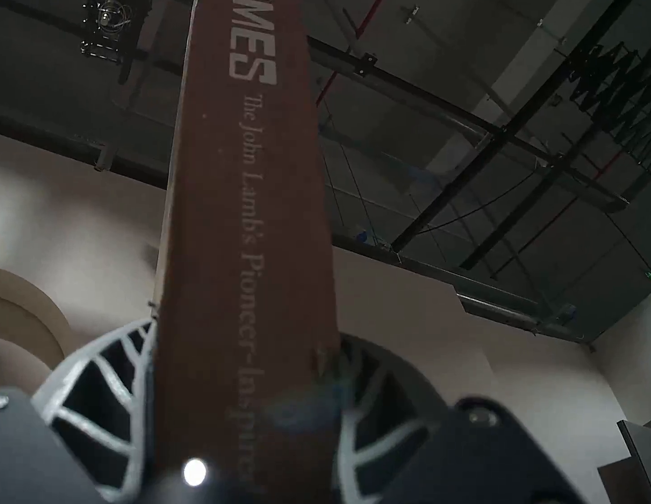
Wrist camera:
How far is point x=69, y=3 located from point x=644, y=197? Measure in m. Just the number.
6.3
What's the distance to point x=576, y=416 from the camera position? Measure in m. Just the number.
3.1
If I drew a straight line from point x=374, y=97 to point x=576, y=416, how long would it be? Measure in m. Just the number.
3.0
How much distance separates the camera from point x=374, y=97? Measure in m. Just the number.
4.1
